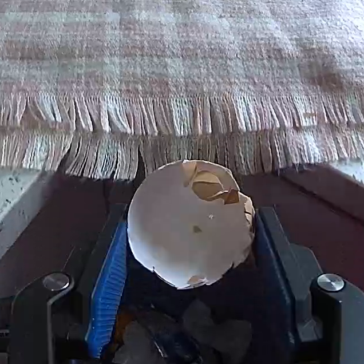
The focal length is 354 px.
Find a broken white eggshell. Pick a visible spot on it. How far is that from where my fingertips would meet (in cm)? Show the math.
Where the fingertips would meet: at (189, 226), depth: about 13.1 cm
Broken white eggshell: at (189, 223), depth: about 11.2 cm
Ahead = object depth - fingertip depth = 11.2 - 13.1 = -1.9 cm
Right of the fingertips: about 0.0 cm
Down from the fingertips: about -0.6 cm
Total distance = sqrt(ahead^2 + right^2 + down^2) = sqrt((-1.9)^2 + 0.0^2 + (-0.6)^2) = 2.0 cm
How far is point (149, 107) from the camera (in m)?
0.207
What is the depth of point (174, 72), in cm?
21.8
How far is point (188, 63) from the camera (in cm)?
22.2
